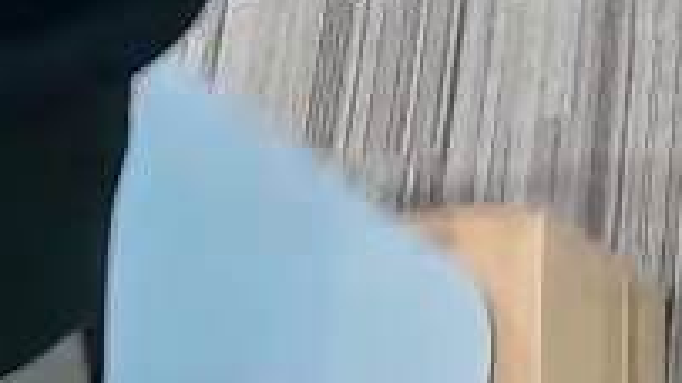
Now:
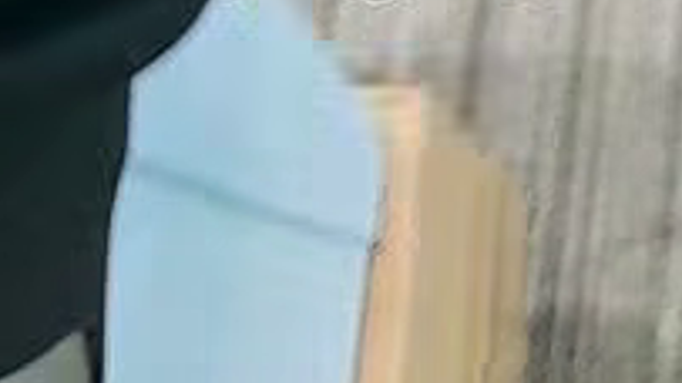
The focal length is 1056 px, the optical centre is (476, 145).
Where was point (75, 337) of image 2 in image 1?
on the gripper
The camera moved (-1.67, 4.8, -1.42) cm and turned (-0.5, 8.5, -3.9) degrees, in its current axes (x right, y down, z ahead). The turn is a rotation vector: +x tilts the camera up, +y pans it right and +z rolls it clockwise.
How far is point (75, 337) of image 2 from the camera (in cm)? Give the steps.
Match in image 1: it moves with the camera, so can't triangulate
Depth ≈ 7.0 cm
